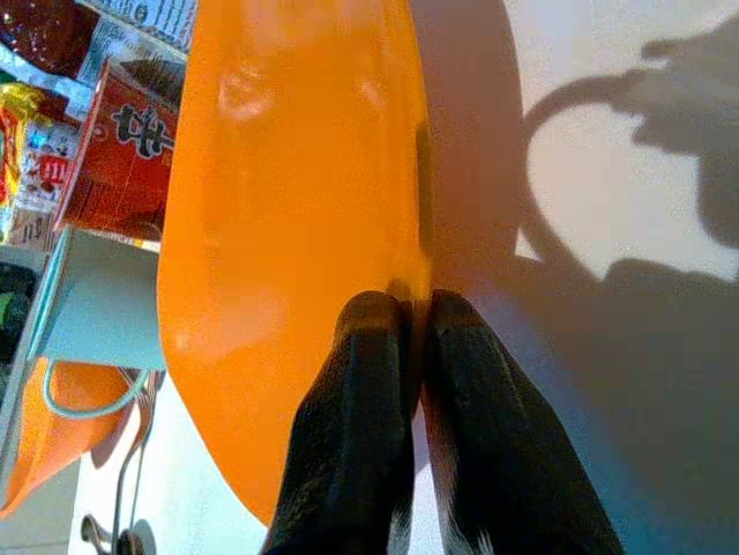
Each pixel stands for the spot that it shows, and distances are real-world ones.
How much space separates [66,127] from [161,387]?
0.25 metres

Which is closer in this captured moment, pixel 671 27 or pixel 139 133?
pixel 671 27

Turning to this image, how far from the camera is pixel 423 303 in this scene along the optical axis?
0.09 metres

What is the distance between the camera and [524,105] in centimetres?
11.9

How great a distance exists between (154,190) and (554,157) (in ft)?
0.92

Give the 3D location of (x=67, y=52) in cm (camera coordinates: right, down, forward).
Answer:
(-21.8, -15.9, 33.7)

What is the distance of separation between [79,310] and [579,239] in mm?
255

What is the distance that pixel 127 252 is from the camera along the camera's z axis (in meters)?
0.28

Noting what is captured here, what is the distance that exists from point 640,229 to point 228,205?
18.4cm

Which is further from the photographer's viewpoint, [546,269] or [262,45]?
[262,45]

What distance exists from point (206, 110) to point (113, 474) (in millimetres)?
297

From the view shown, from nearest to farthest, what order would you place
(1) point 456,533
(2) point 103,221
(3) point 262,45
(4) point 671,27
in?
(1) point 456,533, (4) point 671,27, (3) point 262,45, (2) point 103,221

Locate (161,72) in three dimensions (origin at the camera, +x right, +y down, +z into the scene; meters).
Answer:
(-0.156, -0.151, 0.349)

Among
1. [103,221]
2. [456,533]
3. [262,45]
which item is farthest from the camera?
[103,221]

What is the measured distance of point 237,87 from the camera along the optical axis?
0.22m

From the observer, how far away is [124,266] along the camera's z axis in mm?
276

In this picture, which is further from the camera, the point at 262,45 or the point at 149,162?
the point at 149,162

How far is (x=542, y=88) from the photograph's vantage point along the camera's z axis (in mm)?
117

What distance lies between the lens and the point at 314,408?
0.216 ft

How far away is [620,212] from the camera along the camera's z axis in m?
0.10

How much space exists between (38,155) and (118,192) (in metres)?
0.16

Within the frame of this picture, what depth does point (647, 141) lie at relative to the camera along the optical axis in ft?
0.32

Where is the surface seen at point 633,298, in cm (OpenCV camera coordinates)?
(5.2, 0.5, 9.3)
